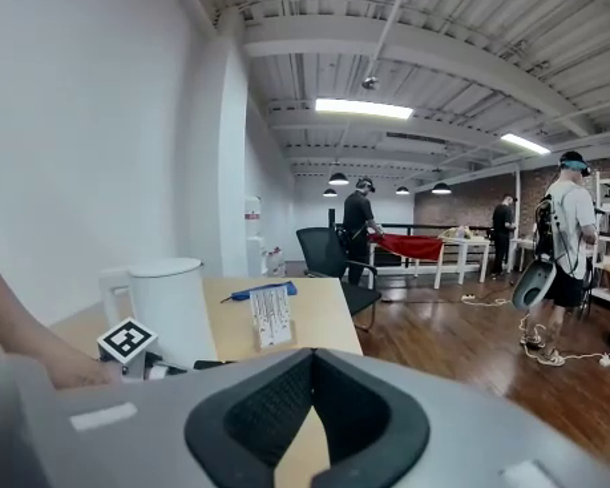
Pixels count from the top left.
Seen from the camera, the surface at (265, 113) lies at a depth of 308.8 cm.
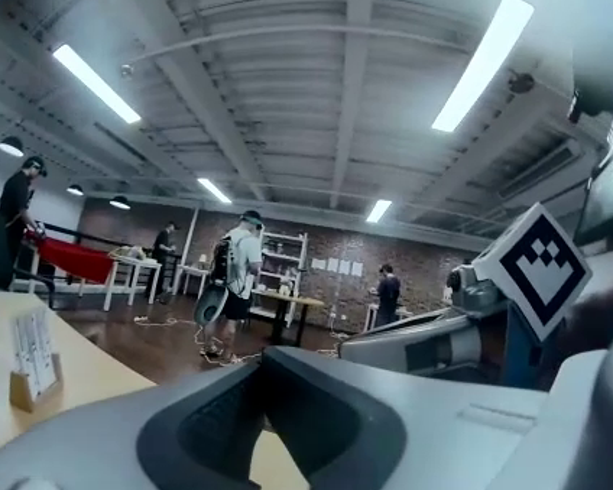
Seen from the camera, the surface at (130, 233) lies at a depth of 455.9 cm.
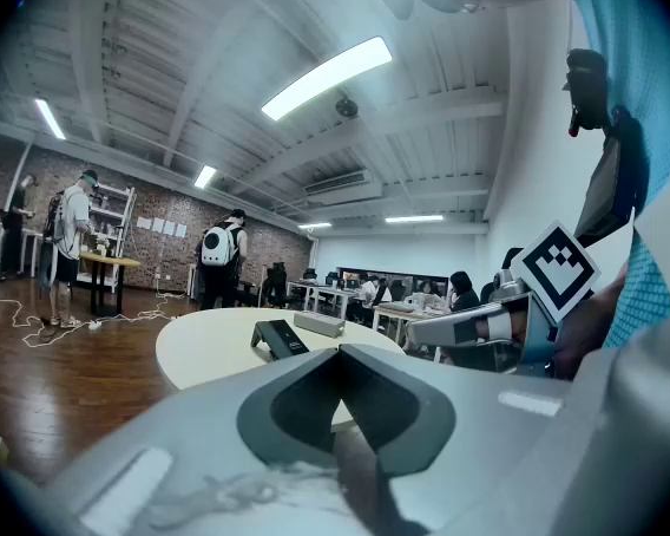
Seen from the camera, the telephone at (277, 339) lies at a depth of 53.2 cm.
